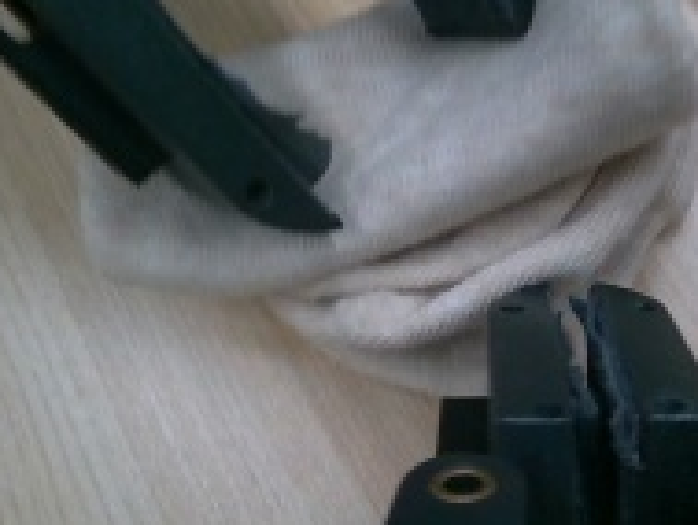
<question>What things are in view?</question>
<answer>A folded knit cloth, a wood-grain surface and several black gripper parts are in view.</answer>
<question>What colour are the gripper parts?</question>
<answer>The gripper parts are black.</answer>
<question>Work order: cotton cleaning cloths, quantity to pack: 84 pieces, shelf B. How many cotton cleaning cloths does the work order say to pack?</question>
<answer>84 pieces</answer>
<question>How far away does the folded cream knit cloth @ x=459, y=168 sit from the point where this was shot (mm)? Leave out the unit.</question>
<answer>94</answer>
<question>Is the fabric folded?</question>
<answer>Yes, it is folded.</answer>
